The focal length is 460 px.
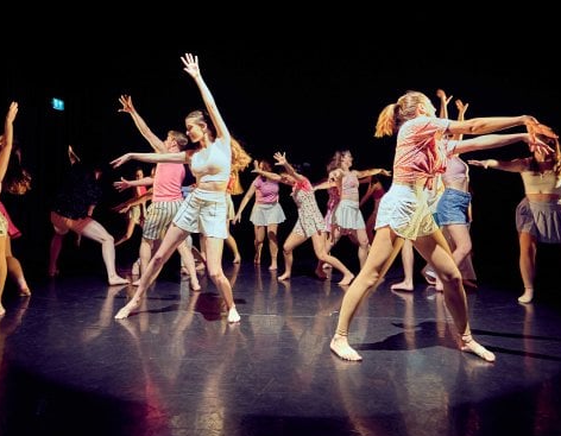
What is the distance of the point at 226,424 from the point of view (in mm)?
2292

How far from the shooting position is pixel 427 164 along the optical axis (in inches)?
121

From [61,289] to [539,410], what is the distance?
5.31 metres

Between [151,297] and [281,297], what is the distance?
1539 mm

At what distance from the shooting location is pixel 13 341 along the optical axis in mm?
3619

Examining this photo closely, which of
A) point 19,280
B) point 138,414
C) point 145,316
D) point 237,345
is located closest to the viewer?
point 138,414

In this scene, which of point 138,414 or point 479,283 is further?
point 479,283

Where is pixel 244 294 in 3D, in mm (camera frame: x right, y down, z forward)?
(-454, 934, 5790)

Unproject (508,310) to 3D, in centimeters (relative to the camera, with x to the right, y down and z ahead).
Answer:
(235, 95, 495)

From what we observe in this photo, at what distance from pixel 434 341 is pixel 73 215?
4.69 m

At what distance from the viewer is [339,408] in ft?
8.21

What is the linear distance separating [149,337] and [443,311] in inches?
115

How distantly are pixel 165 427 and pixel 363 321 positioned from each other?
2568 millimetres

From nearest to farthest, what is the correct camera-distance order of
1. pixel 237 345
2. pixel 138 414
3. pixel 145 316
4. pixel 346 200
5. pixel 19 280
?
pixel 138 414, pixel 237 345, pixel 145 316, pixel 19 280, pixel 346 200

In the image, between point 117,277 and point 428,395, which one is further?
point 117,277

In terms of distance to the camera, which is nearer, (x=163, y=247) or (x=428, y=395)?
(x=428, y=395)

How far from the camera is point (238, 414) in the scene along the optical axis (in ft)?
7.93

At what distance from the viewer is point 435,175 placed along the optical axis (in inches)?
124

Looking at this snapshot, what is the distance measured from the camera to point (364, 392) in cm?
272

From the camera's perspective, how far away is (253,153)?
376 inches

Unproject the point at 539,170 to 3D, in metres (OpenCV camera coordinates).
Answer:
(2.87, -0.54, 5.18)

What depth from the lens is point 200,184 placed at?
416 centimetres

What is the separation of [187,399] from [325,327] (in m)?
1.88
